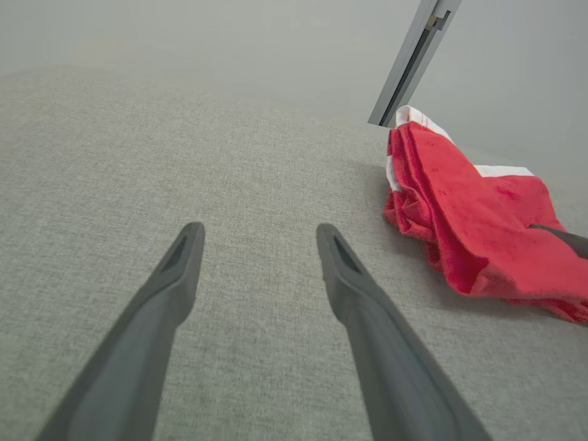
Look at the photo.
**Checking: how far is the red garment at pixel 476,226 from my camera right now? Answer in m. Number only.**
0.189

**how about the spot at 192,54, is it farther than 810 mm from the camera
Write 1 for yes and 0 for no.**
0

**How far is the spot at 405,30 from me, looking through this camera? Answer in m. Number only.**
0.591

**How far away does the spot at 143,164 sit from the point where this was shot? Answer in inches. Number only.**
8.6

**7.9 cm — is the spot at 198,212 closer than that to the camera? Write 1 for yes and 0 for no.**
0

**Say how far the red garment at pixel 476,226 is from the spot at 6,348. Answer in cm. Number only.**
24.8

